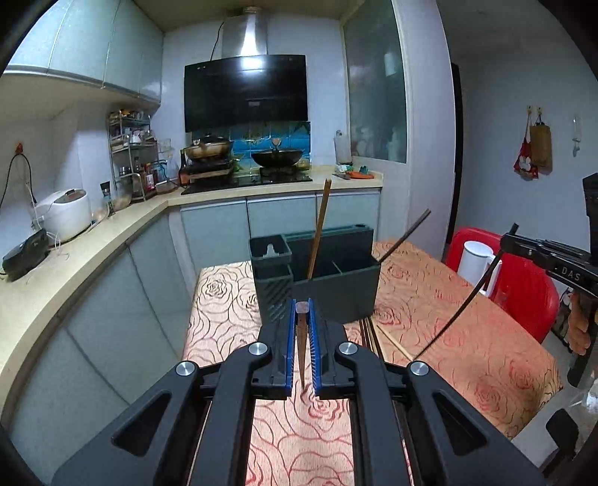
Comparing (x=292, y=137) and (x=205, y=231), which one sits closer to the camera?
(x=205, y=231)

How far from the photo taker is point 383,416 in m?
0.04

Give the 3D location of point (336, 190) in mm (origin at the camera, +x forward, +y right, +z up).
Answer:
(1200, 202, 306)

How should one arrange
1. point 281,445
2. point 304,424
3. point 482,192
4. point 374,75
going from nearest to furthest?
1. point 281,445
2. point 304,424
3. point 374,75
4. point 482,192

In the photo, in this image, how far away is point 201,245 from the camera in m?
1.20

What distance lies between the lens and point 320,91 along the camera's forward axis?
1421mm

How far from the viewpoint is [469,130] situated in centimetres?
160.1

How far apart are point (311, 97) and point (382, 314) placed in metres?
1.60

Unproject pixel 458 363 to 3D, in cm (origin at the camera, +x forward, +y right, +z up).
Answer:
(27.8, 26.5, -19.2)

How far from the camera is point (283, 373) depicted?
0.07 m

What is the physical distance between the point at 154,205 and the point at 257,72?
1.08 meters

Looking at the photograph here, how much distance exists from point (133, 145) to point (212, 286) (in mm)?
1146

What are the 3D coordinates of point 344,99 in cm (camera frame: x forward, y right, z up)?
(146.9, 34.9, 113.3)

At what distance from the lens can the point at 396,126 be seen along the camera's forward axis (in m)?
0.97

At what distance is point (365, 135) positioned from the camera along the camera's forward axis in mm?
1345

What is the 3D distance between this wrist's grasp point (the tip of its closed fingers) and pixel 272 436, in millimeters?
221

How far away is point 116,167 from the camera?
3.316 ft

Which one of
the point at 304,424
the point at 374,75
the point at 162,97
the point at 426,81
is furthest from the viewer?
the point at 162,97

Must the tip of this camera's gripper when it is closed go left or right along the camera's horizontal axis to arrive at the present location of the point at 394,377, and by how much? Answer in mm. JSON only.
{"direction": "right", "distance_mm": 33}

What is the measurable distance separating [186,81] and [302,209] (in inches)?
47.70

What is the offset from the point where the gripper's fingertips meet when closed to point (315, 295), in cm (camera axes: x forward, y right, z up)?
(22.6, 2.6, -4.0)

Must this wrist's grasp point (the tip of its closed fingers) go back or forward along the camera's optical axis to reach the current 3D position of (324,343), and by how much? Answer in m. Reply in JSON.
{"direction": "back", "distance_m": 0.049}

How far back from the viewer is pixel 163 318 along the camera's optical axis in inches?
35.25

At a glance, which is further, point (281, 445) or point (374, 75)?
point (374, 75)

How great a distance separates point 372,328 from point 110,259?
773 millimetres

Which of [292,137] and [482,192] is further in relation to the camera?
[482,192]

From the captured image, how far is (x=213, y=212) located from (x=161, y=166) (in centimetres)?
66.0
